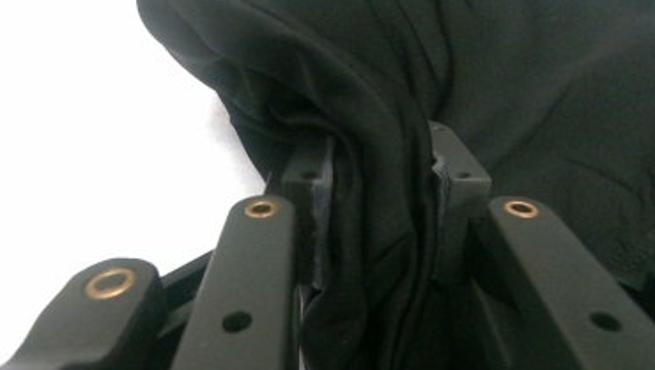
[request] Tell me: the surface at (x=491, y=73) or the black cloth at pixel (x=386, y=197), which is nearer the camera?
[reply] The black cloth at pixel (x=386, y=197)
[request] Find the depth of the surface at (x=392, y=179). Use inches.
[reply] 3.2 in
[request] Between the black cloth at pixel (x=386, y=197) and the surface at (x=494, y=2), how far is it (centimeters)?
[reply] 9.9 cm
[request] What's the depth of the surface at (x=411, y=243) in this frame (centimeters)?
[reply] 8.2 cm
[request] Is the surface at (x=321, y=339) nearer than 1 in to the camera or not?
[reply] No
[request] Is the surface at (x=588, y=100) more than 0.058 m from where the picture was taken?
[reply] Yes
